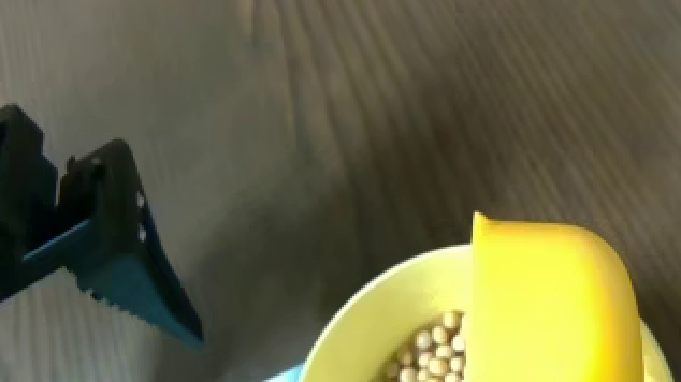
* **distance the spot at pixel (56, 144) to the spot at pixel (490, 99) (mm):** 257
* **distance the spot at pixel (445, 138) to the spot at pixel (248, 147) (mm):** 109
* **distance the spot at pixel (91, 174) to the spot at pixel (344, 194) (mm):** 138
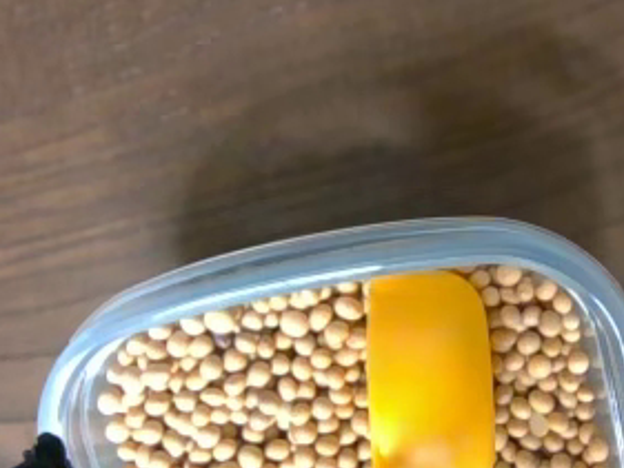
* **distance the spot at pixel (309, 116) to the beans near (247, 453) (mm):** 110
* **distance the spot at pixel (143, 273) to the spot at pixel (591, 136) (mm):** 164
* **distance the spot at pixel (445, 347) to the spot at pixel (374, 349) (mm):** 19
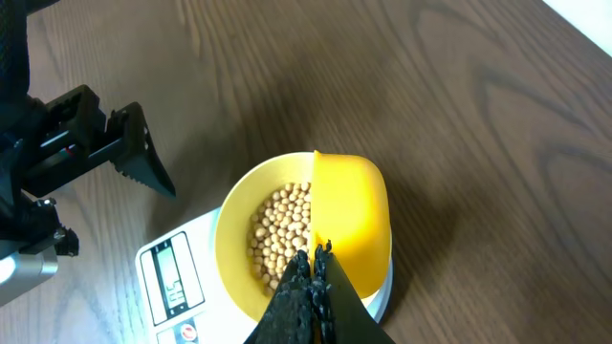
* **distance the bowl near (234, 238) to the spot at pixel (207, 171) (mm):** 122
* **distance the spot at pixel (483, 182) to the spot at pixel (302, 66) (mm):** 220
* **distance the spot at pixel (234, 189) to the spot at pixel (276, 114) (mm):** 139
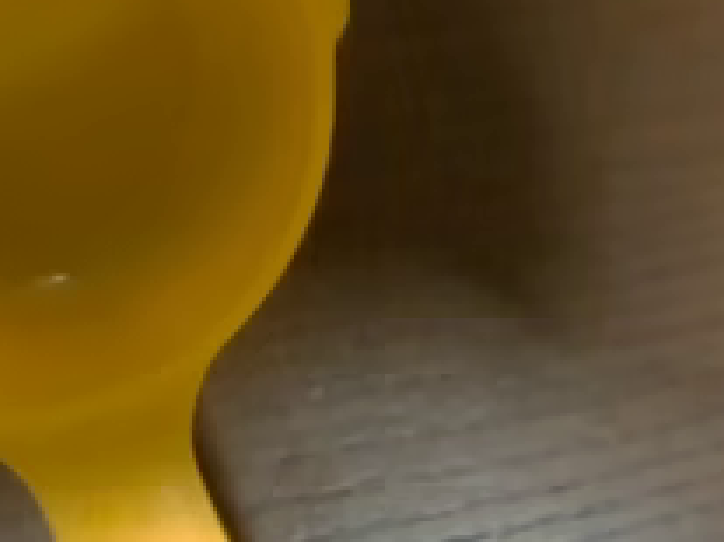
* **distance the spot at pixel (152, 284) to the spot at pixel (652, 386) (mm):** 66
* **distance the spot at pixel (645, 187) to the spot at pixel (302, 43) (mm):** 52
* **distance the spot at pixel (337, 243) to the spot at pixel (26, 298) (mm):** 38
